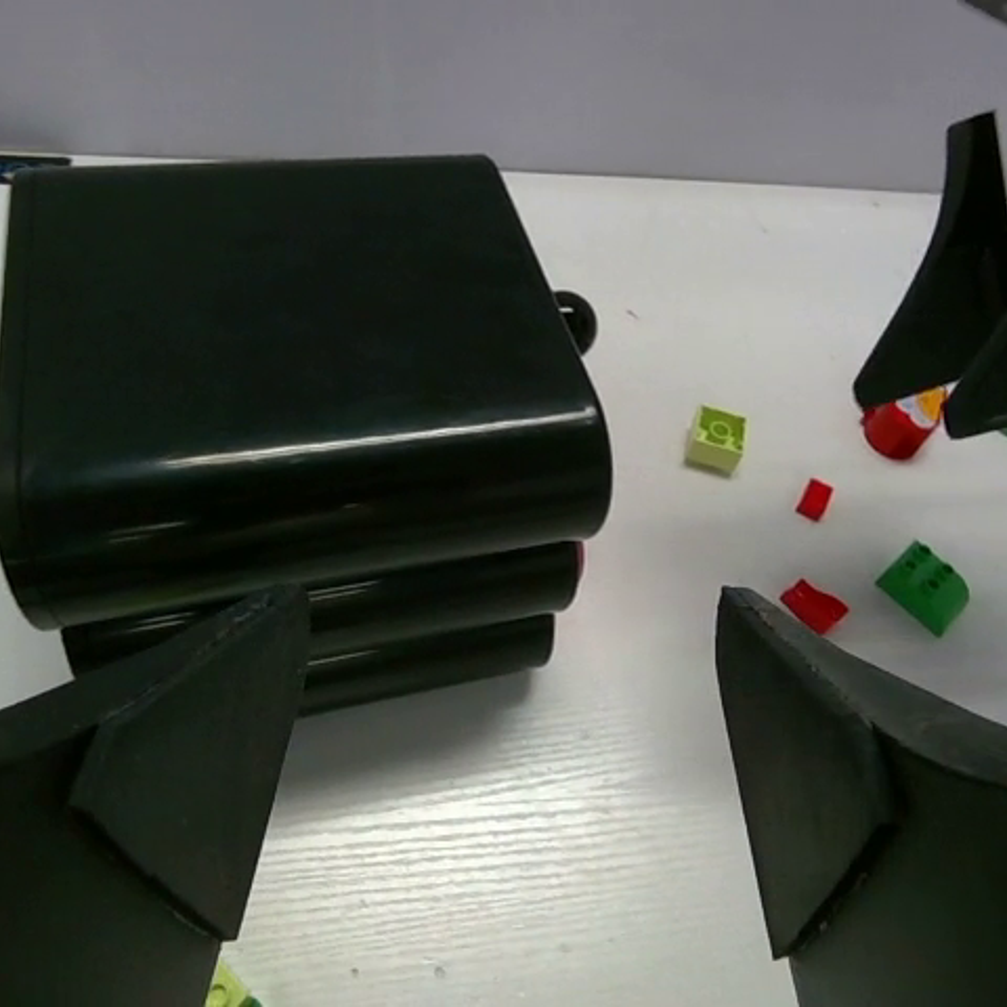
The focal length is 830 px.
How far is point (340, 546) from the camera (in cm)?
26.8
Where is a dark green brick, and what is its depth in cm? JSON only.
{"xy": [919, 577], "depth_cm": 47.8}
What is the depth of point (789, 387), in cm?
57.9
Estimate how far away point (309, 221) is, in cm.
31.7
